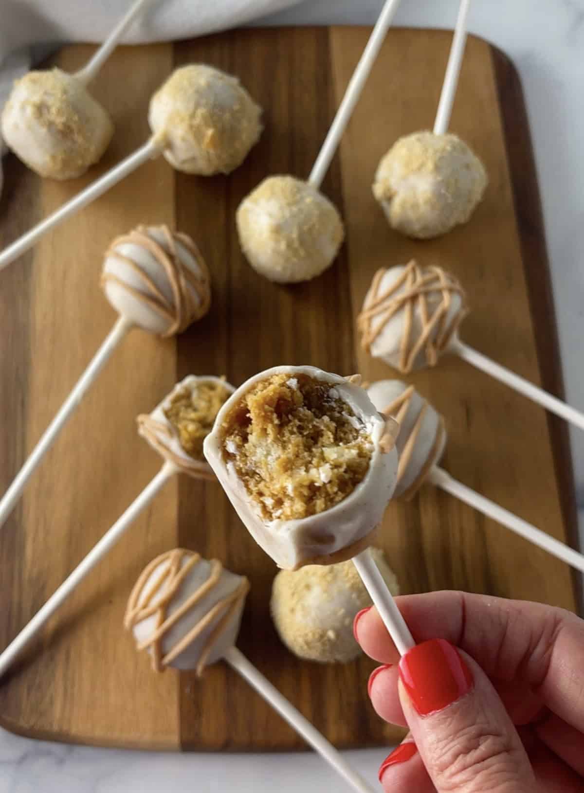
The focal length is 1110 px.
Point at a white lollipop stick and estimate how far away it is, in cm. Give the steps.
Position in the image: (383, 601)
Opposite edges: (360, 552), (407, 650)
Apparent size = √((407 - 360)² + (650 - 552)²) = 109 px
True size ≈ 2.3 cm
Distance from the camera = focal length · true size / apparent size = 1110 · 2.3 / 109 = 23.4 cm
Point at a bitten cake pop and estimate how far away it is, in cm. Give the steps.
Position in the image: (308, 471)
Opposite edges: (258, 376), (405, 649)
Apparent size = √((405 - 258)² + (649 - 376)²) = 310 px
True size ≈ 6.0 cm
Distance from the camera = focal length · true size / apparent size = 1110 · 6.0 / 310 = 21.5 cm
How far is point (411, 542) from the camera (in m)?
0.35
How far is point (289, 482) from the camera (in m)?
0.21
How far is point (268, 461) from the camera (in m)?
0.22
